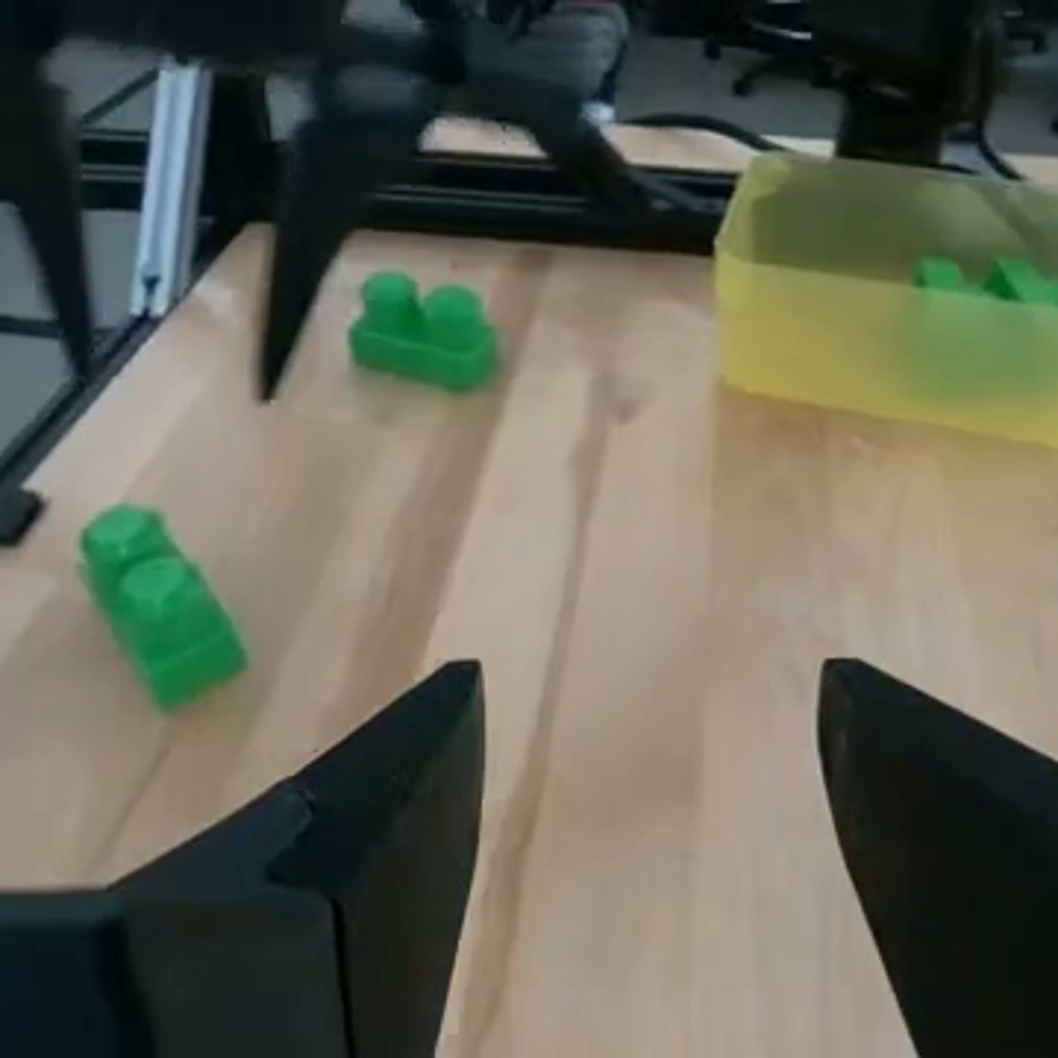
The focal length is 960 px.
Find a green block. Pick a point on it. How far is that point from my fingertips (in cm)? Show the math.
Where the fingertips would meet: at (648, 698), depth ≈ 10.9 cm
Green block: at (418, 336), depth ≈ 43.0 cm
Forward = object depth − fingertip depth = 43.0 − 10.9 = 32.1 cm
Right of the fingertips ≈ -7.2 cm
Down from the fingertips ≈ -10.8 cm
Total distance = √(forward² + right² + down²) = √(32.1² + (-7.2)² + (-10.8)²) = 34.6 cm
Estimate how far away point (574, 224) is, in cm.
53.0
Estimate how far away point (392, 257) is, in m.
0.528
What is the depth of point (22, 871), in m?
0.262
